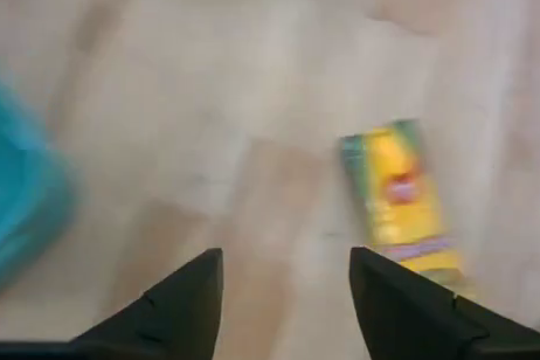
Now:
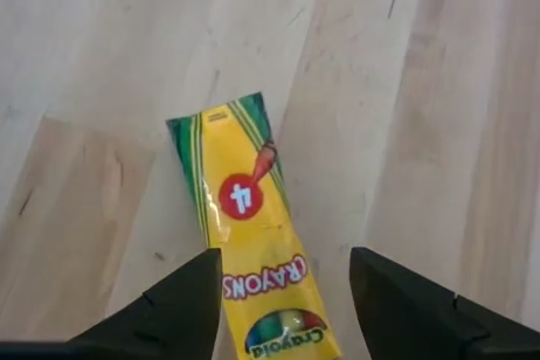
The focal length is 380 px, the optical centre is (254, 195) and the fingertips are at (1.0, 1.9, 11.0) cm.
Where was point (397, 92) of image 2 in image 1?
[501, 119]
